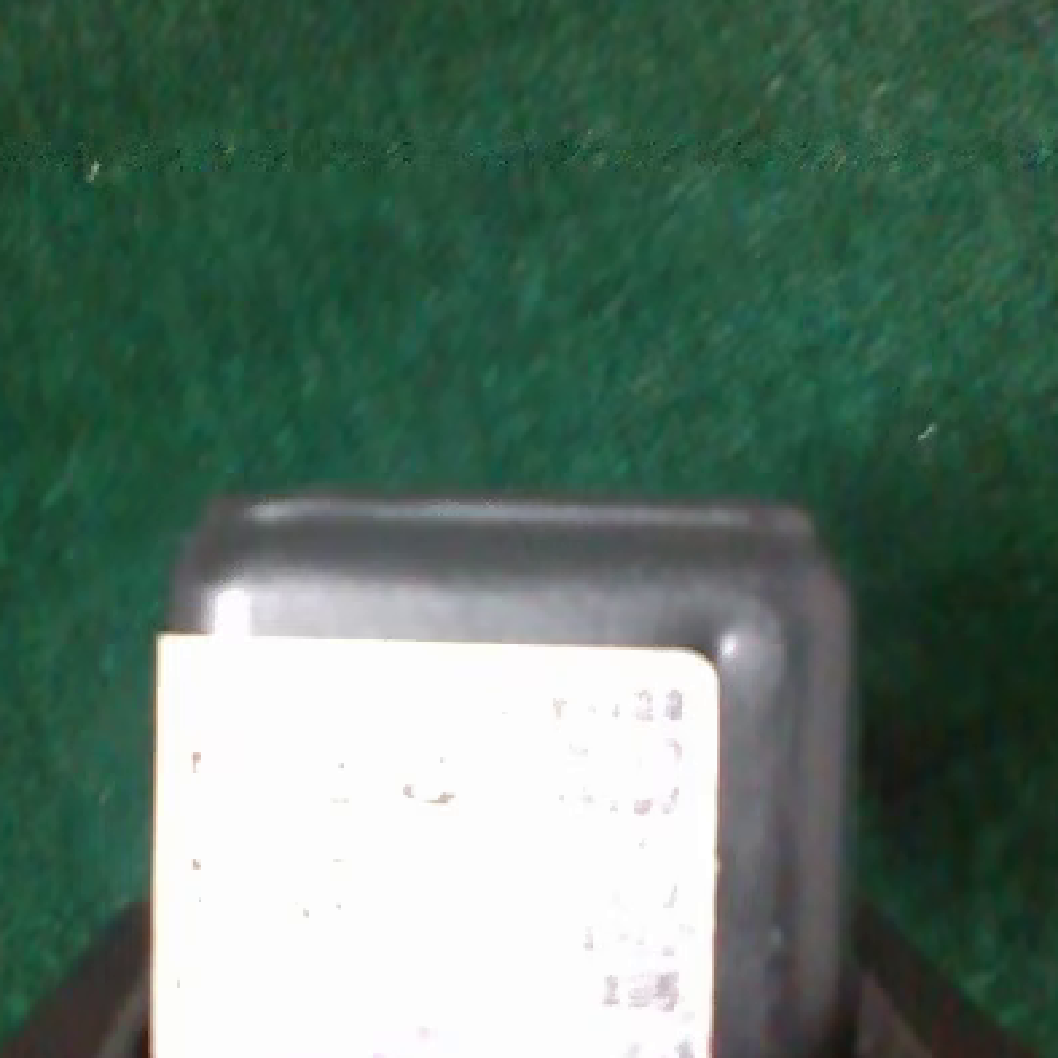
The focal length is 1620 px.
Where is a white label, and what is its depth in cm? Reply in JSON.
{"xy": [425, 841], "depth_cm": 9.0}
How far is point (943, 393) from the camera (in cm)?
30.9
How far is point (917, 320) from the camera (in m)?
0.308
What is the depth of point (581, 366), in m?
0.308
